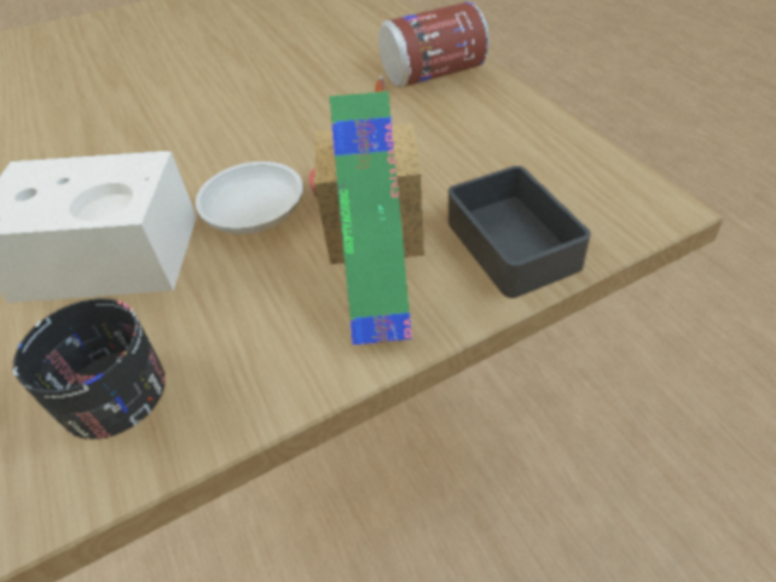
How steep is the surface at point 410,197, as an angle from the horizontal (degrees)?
90 deg.
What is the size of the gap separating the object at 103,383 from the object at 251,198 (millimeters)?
119 mm.
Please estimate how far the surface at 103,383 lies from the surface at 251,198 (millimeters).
232 mm.
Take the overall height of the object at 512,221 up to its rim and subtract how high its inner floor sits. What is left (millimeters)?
32 mm.
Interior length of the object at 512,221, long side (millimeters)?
97 mm.
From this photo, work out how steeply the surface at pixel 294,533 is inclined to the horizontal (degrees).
0 deg.
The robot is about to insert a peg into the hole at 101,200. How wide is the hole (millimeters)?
45 mm.
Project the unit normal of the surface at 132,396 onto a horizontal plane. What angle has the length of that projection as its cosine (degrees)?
2 deg.
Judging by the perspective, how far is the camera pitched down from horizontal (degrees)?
48 deg.
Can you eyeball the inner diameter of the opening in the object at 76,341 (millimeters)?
68 mm.
